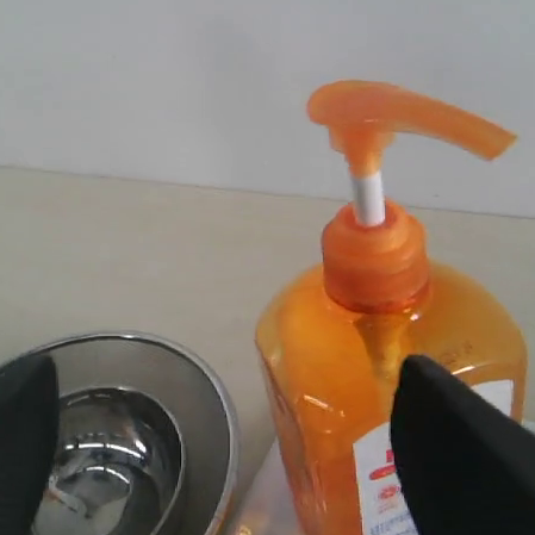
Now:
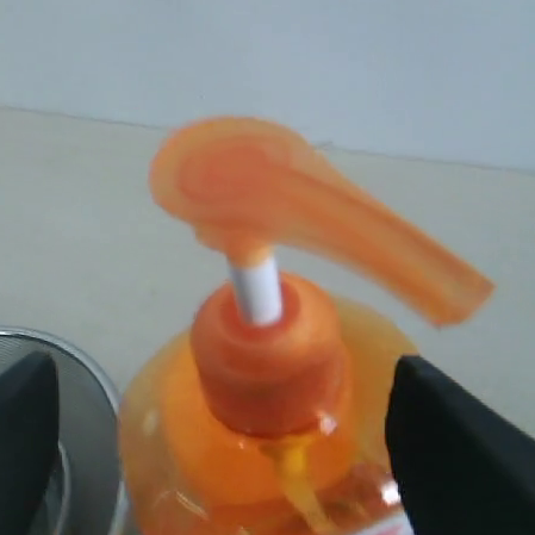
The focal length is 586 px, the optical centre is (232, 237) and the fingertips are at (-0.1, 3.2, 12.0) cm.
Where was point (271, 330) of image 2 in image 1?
[376, 229]
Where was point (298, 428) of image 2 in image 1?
[391, 307]
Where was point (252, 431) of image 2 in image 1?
[358, 305]
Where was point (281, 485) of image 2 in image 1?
[378, 351]
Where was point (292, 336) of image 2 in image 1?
[391, 233]
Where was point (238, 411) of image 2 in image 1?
[350, 288]
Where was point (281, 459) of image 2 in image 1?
[378, 330]
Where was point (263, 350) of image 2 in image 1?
[371, 242]
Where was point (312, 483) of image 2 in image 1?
[398, 354]
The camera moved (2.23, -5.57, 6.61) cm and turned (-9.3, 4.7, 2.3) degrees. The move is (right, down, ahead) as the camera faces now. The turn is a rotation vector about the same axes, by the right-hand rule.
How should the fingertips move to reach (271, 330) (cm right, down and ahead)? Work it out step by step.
Match in image 1: (376, 229)
Lens distortion: small
Corrected for the turn = (376, 229) rotated by (9.3, -4.7, -2.3) degrees = (325, 129)
Disparity in y = 129 - 330 = -201 px
Pixels from centre = 129 - 237 = -108 px
Depth = (focal length × move down - pixels from centre × move ahead) / disparity = (586 × (-5.57) - (-108) × 6.61) / (-201) = (-3264.02 - (-713.88)) / (-201) = -2550.14 / (-201) = 12.7 cm
Right of the camera = (x - centre x) × depth / focal length = (271 - 232) × 12.7 / 586 = 0.8 cm
Down from the camera = (y - centre y) × depth / focal length = (330 - 237) × 12.7 / 586 = 2.0 cm
From the fingertips = (right, down, depth) - fingertips = (0.8, 2.0, 12.7) - (-0.1, 3.2, 12.0) = (0.9, -1.2, 0.7) cm
Is that point where the fingertips would close? maybe
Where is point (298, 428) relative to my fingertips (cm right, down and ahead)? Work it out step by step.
Match in image 1: (391, 307)
Lens distortion: small
Corrected for the turn = (391, 307) rotated by (9.3, -4.7, -2.3) degrees = (340, 206)
Disparity in y = 206 - 428 = -222 px
Pixels from centre = 206 - 237 = -31 px
Depth = (focal length × move down - pixels from centre × move ahead) / disparity = (586 × (-5.57) - (-31) × 6.61) / (-222) = (-3264.02 - (-204.91)) / (-222) = -3059.11 / (-222) = 13.8 cm
Right of the camera = (x - centre x) × depth / focal length = (298 - 232) × 13.8 / 586 = 1.6 cm
Down from the camera = (y - centre y) × depth / focal length = (428 - 237) × 13.8 / 586 = 4.5 cm
From the fingertips = (right, down, depth) - fingertips = (1.6, 4.5, 13.8) - (-0.1, 3.2, 12.0) = (1.7, 1.3, 1.8) cm
Is that point where the fingertips would close? maybe
